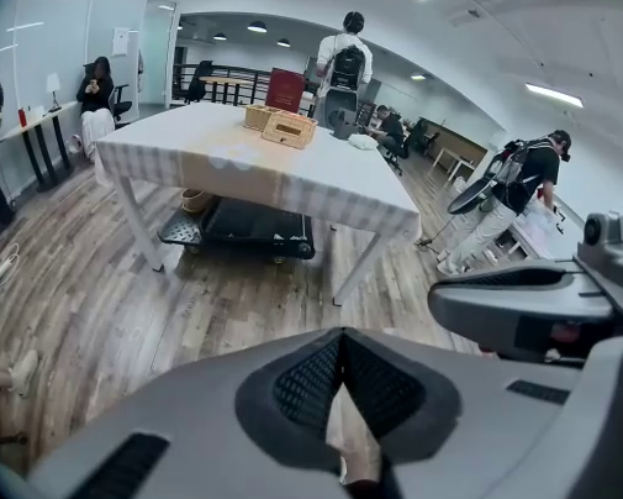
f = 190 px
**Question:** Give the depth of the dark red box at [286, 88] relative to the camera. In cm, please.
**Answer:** Somewhere near 72.9 cm.

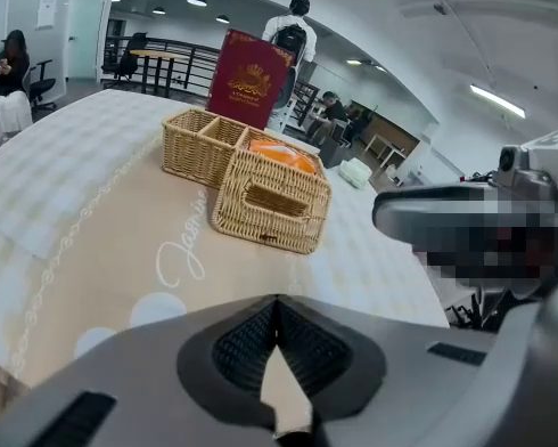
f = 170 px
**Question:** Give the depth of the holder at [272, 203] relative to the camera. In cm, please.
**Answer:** Somewhere near 27.8 cm.

